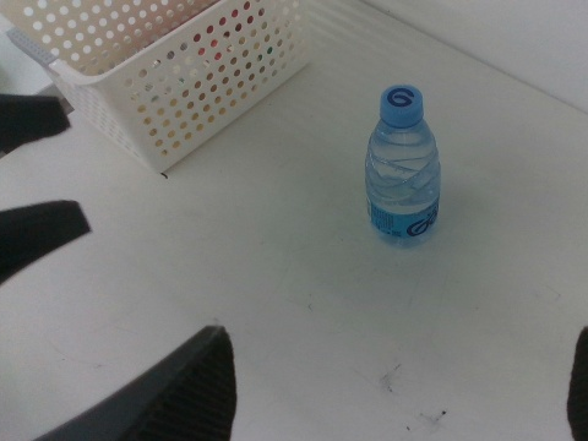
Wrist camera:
Q: From this vantage point, how far off is the bottle at (x=406, y=165)? (Unit: inches)
A: 17.3 inches
Q: I need the width of the bottle at (x=406, y=165). (Unit: inches)
A: 2.4 inches
